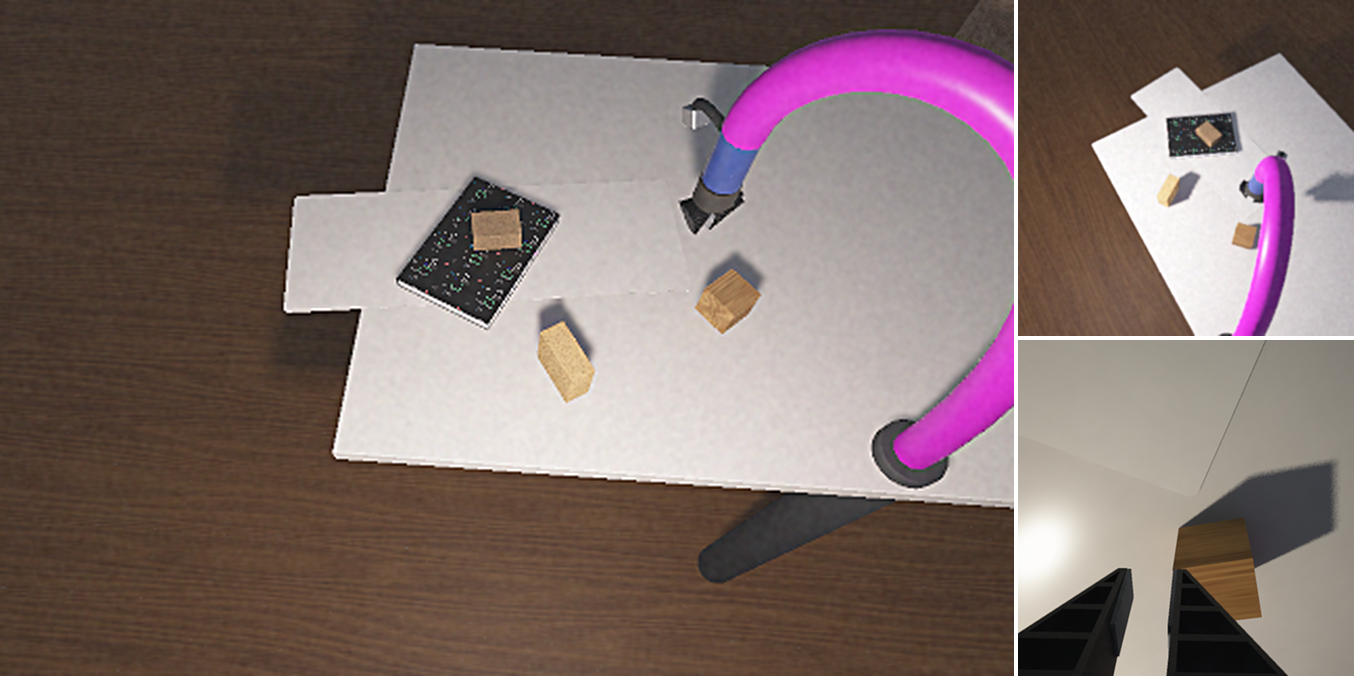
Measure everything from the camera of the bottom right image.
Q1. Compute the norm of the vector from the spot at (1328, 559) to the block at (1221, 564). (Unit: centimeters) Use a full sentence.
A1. The distance from the spot at (1328, 559) to the block at (1221, 564) is 12.0 centimeters.

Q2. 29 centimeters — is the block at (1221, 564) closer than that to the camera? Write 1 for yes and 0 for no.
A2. 1

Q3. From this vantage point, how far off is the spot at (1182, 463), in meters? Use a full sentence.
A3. The spot at (1182, 463) sits 0.241 meters from the camera.

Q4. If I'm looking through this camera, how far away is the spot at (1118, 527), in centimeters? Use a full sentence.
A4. Measured from the camera, the spot at (1118, 527) is 27.3 centimeters away.

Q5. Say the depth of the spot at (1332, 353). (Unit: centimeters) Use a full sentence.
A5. Measured from the camera, the spot at (1332, 353) is 20.1 centimeters away.

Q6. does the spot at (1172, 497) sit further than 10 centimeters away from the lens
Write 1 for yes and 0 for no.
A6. 1

